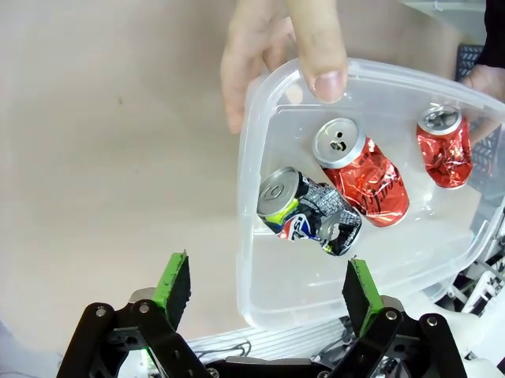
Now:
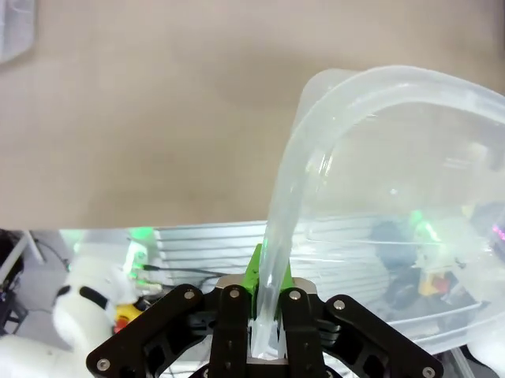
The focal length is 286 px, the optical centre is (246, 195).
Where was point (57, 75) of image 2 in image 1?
[111, 254]
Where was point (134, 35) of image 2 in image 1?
[175, 222]
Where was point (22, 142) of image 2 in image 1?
[78, 301]
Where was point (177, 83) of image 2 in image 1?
[206, 250]
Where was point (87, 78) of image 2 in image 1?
[139, 256]
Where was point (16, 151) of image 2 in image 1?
[71, 306]
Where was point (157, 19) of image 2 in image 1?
[191, 208]
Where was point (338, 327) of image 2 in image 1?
on the gripper
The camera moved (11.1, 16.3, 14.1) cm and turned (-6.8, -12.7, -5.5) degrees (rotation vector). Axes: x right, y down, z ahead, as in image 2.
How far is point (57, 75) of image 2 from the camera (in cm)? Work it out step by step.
Match in image 1: (111, 254)
Lens distortion: too large to triangulate
Depth by eye ~ 26.1 cm
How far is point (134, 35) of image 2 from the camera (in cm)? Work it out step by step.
Match in image 1: (175, 222)
Lens distortion: too large to triangulate
Depth by eye ~ 26.5 cm
